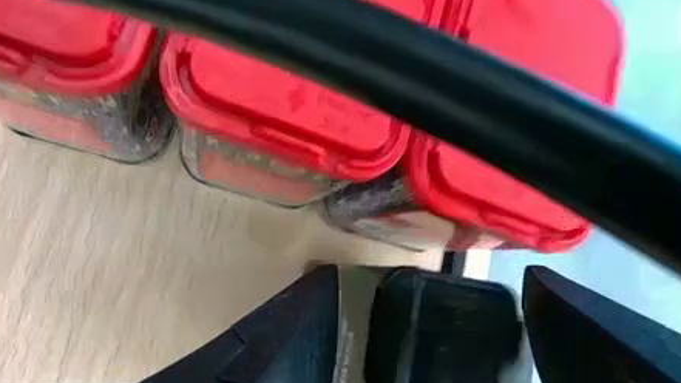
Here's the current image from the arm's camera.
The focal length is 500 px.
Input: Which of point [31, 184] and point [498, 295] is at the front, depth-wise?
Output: point [498, 295]
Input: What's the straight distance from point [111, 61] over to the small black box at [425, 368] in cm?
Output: about 7.6 centimetres
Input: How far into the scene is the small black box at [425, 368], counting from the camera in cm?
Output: about 9.2 centimetres
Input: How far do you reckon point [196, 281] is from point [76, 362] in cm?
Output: about 3.9 centimetres
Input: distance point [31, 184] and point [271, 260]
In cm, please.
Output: about 7.2 centimetres
